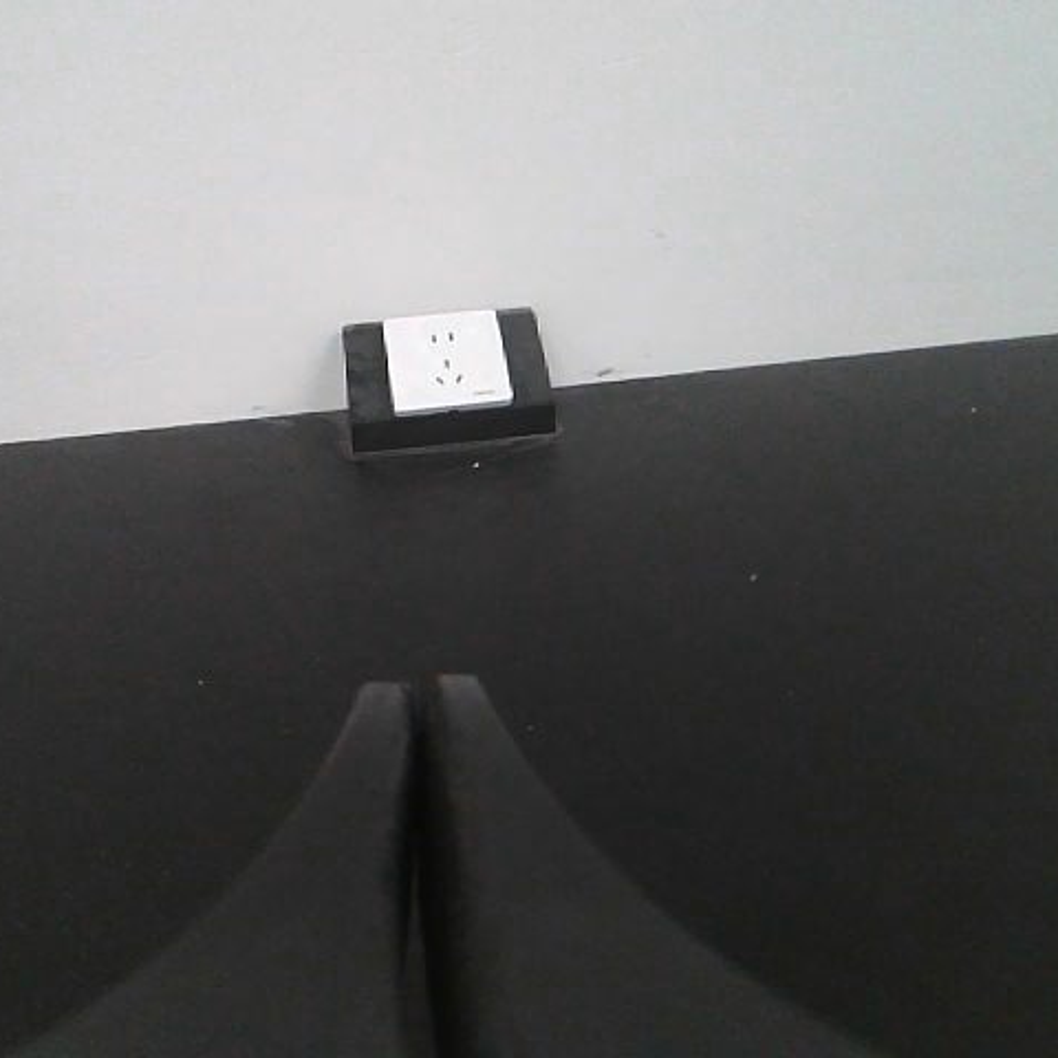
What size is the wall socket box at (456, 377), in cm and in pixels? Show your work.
Real size ≈ 14.3 cm
Endpoints: (349, 391), (545, 367)
Size in the image = √((545 - 349)² + (391 - 367)²) = 197 px
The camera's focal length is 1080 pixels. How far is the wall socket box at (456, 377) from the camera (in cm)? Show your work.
Depth = focal length · real size / size in the image = 1080 · 14.3 / 197 = 78.4 cm
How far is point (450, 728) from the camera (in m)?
0.103
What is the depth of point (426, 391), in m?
0.764
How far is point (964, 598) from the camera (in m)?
0.552
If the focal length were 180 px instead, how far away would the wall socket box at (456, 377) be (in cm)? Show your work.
Depth = focal length · real size / size in the image = 180 · 14.3 / 197 = 13.1 cm
